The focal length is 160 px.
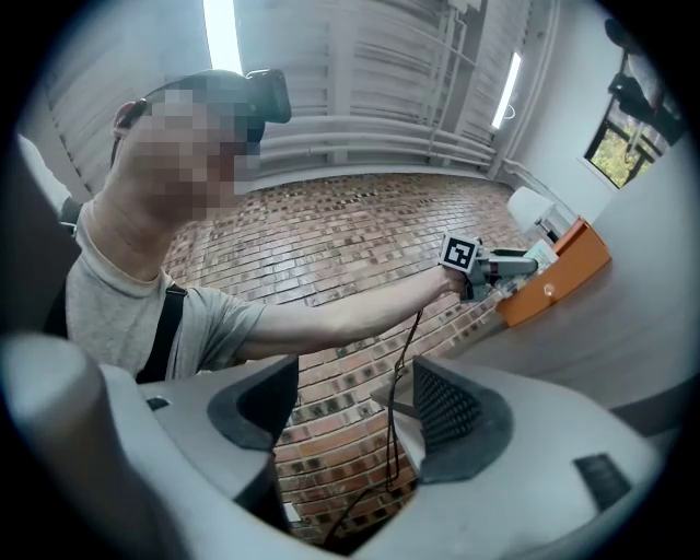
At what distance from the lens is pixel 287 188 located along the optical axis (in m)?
1.22

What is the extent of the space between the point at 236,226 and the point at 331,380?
1.04 metres

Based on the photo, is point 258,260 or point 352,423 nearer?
point 352,423

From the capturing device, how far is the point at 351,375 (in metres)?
0.53

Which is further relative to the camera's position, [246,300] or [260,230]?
[260,230]

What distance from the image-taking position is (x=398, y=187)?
1375 mm

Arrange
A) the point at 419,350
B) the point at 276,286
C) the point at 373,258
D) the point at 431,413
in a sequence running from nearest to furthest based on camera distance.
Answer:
the point at 431,413
the point at 419,350
the point at 276,286
the point at 373,258

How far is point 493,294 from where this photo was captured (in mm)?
764

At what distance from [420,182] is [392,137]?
21.68 inches

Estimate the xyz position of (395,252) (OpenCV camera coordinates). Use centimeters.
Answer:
(24.3, -14.3, 88.2)

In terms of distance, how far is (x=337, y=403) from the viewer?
0.47 meters

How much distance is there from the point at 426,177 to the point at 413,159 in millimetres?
745

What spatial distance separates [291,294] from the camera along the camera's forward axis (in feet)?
2.26

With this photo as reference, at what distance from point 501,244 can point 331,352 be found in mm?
1496

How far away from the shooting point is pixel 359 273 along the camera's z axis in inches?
30.55

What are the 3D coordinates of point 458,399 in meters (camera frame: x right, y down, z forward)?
(0.042, 0.048, 0.049)

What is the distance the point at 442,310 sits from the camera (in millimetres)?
697

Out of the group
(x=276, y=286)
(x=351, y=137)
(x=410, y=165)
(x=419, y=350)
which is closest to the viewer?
(x=419, y=350)

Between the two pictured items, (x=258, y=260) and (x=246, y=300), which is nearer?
(x=246, y=300)

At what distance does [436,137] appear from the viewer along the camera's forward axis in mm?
1523

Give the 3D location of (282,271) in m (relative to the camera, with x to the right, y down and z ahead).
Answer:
(-0.324, -0.030, 0.751)

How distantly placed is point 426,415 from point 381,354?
0.55 meters

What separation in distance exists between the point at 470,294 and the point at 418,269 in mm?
522
